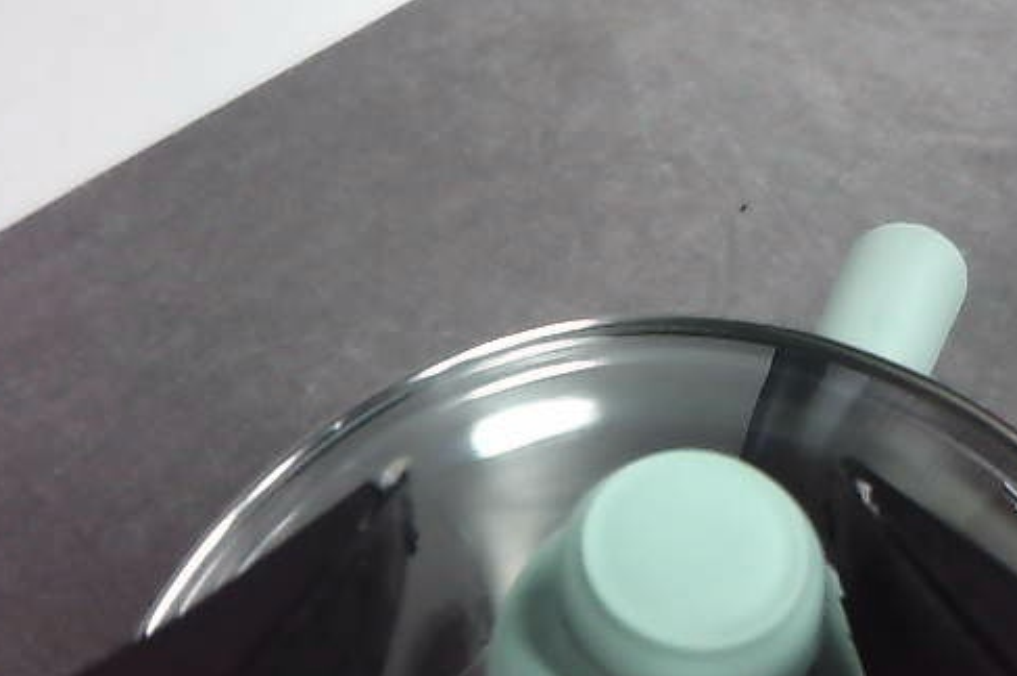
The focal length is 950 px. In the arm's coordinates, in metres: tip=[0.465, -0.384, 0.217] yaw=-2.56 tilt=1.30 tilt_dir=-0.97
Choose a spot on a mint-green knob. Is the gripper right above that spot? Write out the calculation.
Mint-green knob: pixel (694, 566)
Where the gripper would land: (628, 493)
Gap right in the image ≈ 0.008 m
Gap up in the image ≈ -0.012 m
Image right, in the arm's axes = (cos(yaw), sin(yaw)) = (cos(-2.56), sin(-2.56)) = (-0.836, -0.549)
Image up, in the arm's axes = (-sin(yaw), cos(yaw)) = (0.549, -0.836)
Move = gap right × image right + gap up × image up = 0.008 × (-0.836, -0.549) + (-0.012) × (0.549, -0.836) = (-0.013, 0.006) m
Goal = tip + move = (0.465, -0.384) + (-0.013, 0.006) = (0.452, -0.378) m
Length of the move = √((-0.013)² + 0.006²) = 0.014 m
Lined up (within 0.02 m)? 0.014 < 0.02, so yes
